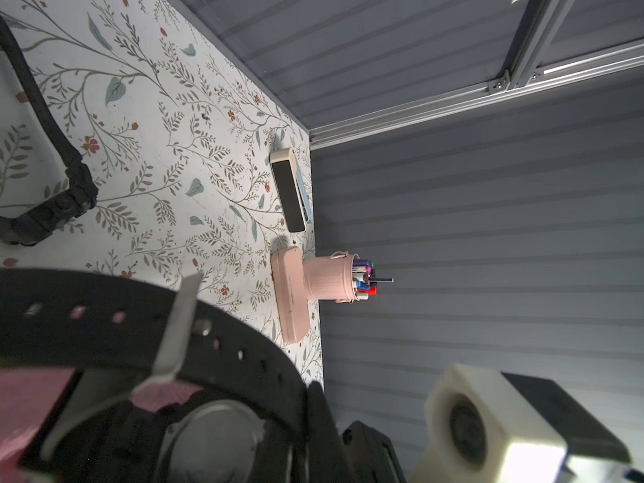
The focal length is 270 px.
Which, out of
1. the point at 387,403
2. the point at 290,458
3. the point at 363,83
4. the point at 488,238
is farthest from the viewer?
the point at 387,403

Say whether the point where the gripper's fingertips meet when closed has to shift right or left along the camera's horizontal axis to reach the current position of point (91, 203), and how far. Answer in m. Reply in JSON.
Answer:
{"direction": "left", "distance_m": 0.154}

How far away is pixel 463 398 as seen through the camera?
107 millimetres

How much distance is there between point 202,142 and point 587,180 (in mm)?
699

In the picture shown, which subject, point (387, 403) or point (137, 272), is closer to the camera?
point (137, 272)

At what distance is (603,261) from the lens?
0.552m

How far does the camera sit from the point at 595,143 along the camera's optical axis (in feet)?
1.851

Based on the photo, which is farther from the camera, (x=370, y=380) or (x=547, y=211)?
(x=370, y=380)

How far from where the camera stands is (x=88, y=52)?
0.729 feet

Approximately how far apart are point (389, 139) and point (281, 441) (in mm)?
718

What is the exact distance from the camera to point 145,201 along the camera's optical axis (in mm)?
263

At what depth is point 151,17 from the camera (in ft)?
0.934

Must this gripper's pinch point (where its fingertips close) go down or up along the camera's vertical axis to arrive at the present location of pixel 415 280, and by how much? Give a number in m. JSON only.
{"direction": "down", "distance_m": 0.037}

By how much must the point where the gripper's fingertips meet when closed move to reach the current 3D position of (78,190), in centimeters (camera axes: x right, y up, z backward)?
(-15.6, 8.2, -7.4)

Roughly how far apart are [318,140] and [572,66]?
0.526 m

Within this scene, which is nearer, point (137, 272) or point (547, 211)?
point (137, 272)

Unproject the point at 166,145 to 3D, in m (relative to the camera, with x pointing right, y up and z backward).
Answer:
(-0.177, 0.102, -0.292)

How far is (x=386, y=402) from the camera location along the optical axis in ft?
2.207

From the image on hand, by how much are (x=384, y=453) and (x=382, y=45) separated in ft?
1.752

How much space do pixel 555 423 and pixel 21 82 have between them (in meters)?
0.336

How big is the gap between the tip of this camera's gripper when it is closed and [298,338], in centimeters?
42.1

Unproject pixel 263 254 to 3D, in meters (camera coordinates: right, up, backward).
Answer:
(-0.104, -0.021, -0.462)

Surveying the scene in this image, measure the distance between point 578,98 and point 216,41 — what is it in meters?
0.682

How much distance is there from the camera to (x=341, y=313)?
72.3 centimetres

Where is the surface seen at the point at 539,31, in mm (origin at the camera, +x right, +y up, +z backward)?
(328, 299, -441)

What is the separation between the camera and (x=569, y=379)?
0.561 meters

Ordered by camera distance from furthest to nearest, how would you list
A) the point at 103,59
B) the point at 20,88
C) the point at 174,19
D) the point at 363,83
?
1. the point at 363,83
2. the point at 174,19
3. the point at 103,59
4. the point at 20,88
